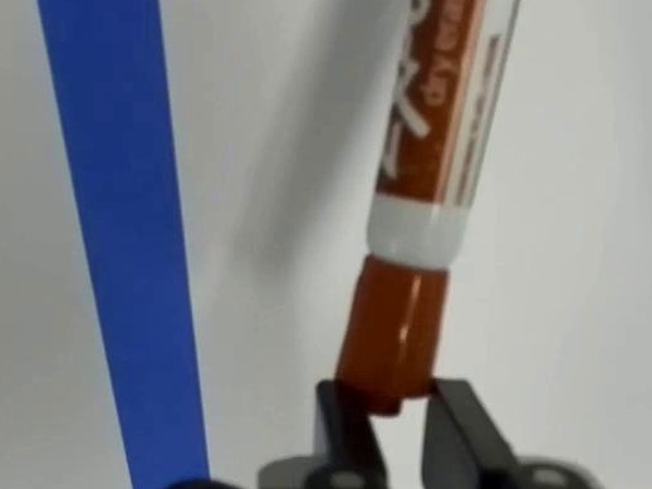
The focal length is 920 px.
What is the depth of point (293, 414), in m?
0.265
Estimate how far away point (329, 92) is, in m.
0.200
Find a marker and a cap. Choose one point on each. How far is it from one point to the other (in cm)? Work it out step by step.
Marker: at (411, 236), depth ≈ 15.4 cm
Cap: at (400, 293), depth ≈ 15.6 cm
Difference across the image ≈ 0.9 cm
Depth difference = 15.6 - 15.4 = 0.2 cm
Distance = √(difference across the image² + depth difference²) = √(0.9² + 0.2²) = 0.9 cm
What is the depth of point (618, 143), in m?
0.209
